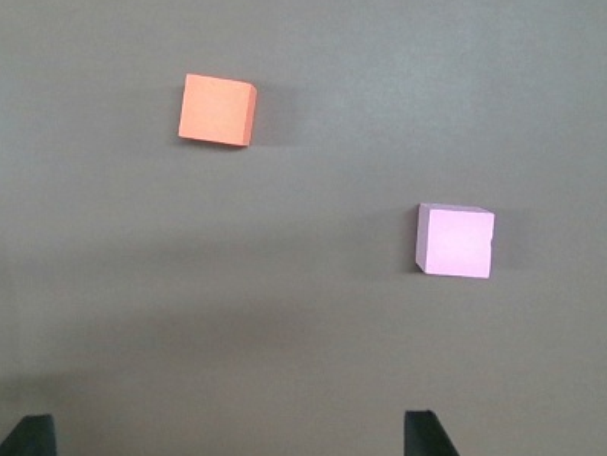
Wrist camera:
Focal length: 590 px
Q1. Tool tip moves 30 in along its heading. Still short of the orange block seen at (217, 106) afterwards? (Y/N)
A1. N

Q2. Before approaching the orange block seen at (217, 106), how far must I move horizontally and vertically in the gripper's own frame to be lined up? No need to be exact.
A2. 4 cm to the left, 11 cm up

